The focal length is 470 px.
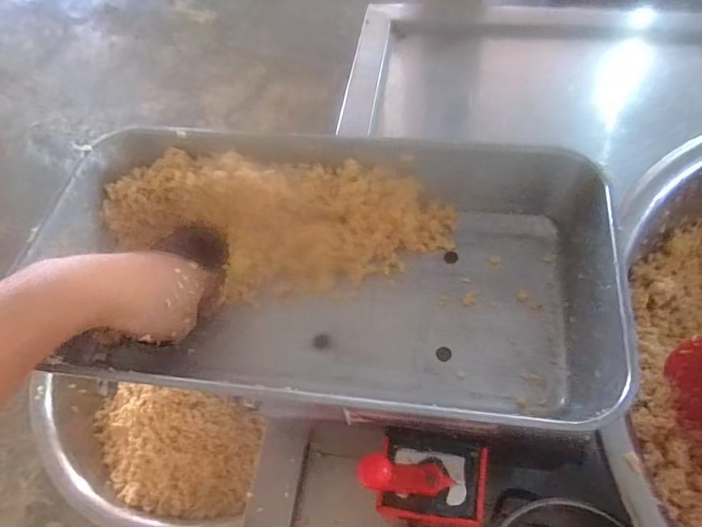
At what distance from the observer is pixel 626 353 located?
24.5 cm

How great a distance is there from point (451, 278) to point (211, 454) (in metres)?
0.49

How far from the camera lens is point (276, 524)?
46.6 cm

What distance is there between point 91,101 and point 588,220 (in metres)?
2.36

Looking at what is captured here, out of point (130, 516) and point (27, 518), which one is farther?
point (27, 518)

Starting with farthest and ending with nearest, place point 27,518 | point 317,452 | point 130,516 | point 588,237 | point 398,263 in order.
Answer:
point 27,518, point 130,516, point 317,452, point 398,263, point 588,237

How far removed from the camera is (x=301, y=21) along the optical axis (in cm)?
240.5

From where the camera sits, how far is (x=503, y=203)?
1.195 feet

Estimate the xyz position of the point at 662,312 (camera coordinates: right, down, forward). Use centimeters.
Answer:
(32.4, 5.1, 45.4)

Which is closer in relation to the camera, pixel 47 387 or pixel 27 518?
pixel 47 387

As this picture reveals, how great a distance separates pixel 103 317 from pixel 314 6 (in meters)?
2.55

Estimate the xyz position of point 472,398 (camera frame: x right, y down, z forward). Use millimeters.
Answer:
(84, 92, 307)

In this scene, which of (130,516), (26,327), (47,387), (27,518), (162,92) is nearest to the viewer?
(26,327)

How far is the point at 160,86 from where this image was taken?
220.8 centimetres

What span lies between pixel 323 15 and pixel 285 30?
22.2 centimetres

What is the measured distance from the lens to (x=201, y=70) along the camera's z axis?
223.9cm

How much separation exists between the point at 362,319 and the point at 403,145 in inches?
5.30

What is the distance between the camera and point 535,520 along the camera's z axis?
433mm

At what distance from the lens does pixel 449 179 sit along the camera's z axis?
0.37 meters

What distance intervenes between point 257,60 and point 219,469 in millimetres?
2000

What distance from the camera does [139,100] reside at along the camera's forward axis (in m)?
2.14

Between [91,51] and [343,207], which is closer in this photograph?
[343,207]

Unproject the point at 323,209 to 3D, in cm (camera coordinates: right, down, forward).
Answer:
(-2.0, -4.1, 36.9)
